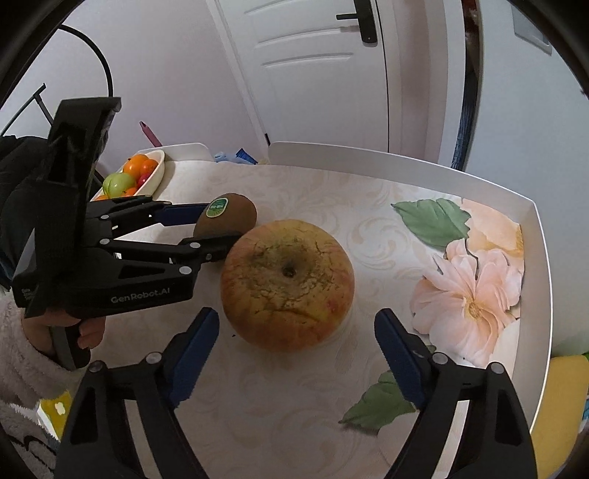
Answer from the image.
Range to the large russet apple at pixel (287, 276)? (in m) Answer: approx. 0.097 m
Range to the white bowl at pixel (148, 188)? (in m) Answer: approx. 0.269 m
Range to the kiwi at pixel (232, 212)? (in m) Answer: approx. 0.170 m
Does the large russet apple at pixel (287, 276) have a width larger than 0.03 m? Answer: yes
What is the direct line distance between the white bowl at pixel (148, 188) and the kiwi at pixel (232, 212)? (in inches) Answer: approx. 7.9 in
